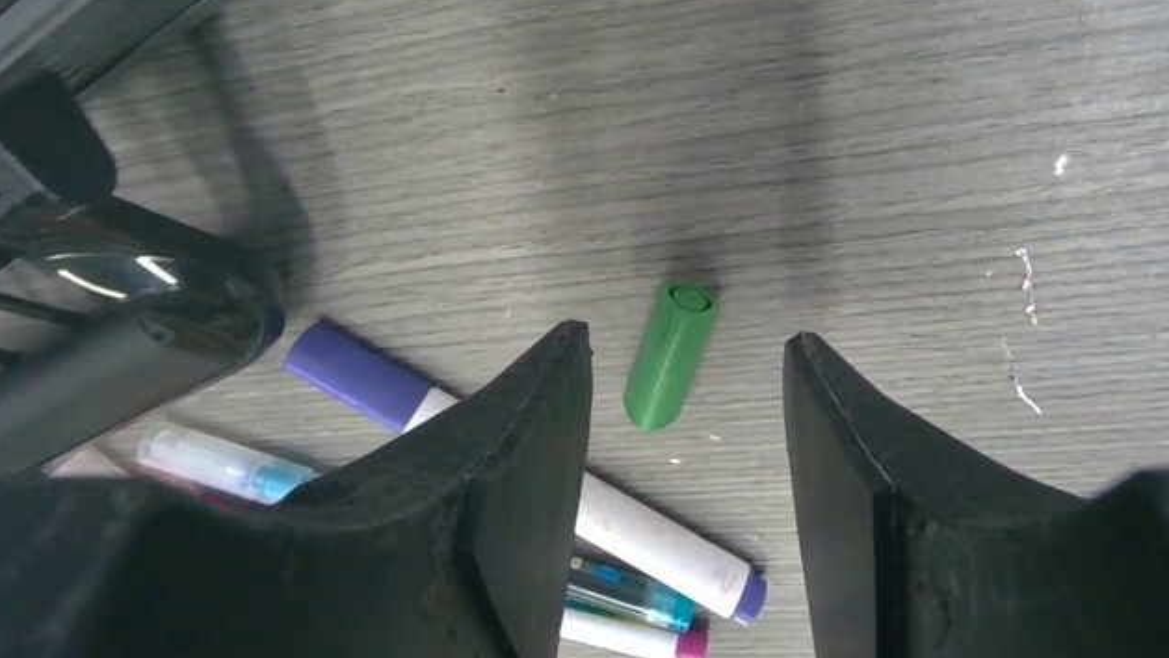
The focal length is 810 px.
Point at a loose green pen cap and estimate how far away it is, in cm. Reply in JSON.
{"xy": [671, 354], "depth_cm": 16.0}
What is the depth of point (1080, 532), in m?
0.040
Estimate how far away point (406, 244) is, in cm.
16.8
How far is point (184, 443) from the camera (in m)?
0.196
